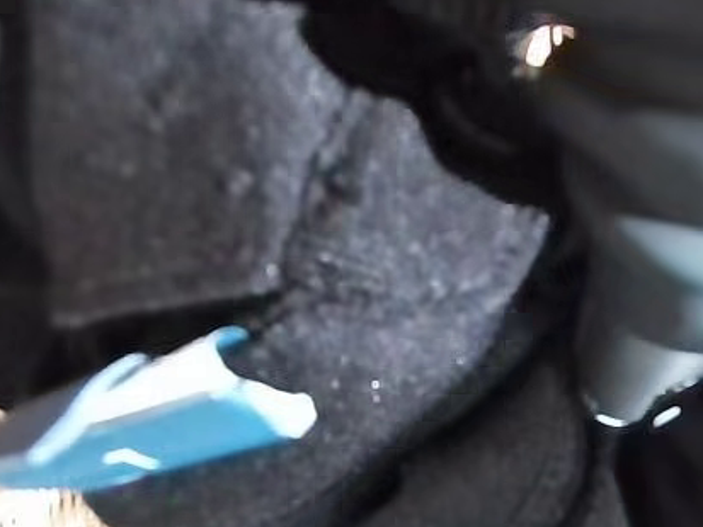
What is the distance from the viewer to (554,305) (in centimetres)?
8.1

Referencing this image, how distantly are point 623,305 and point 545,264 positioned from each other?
1.4cm

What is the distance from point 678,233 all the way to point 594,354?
0.023 m

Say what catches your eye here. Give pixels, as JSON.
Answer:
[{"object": "cloth", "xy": [276, 328]}, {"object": "light blue tag", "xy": [140, 415]}]

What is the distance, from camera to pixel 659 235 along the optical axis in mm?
65

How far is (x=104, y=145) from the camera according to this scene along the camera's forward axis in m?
0.082

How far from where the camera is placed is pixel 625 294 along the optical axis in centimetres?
7.1

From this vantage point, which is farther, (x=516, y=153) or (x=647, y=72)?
(x=516, y=153)

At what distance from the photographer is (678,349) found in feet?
0.235

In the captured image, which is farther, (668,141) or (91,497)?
(91,497)

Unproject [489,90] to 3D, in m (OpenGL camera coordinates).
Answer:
(0.021, 0.025, -0.082)

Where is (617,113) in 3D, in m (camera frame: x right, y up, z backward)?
(0.032, 0.018, -0.065)

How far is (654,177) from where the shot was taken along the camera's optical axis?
63 mm

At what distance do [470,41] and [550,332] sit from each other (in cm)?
4.5

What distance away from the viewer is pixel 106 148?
0.270 feet

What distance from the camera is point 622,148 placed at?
0.065 meters
